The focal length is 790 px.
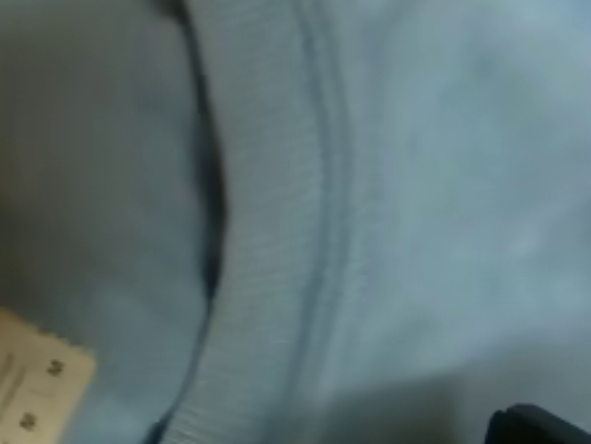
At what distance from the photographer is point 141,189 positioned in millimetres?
126

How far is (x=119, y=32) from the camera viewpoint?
0.408 ft

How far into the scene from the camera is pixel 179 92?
0.127 meters

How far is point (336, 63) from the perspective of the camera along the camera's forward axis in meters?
0.127

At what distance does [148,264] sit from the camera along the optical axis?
0.415 ft
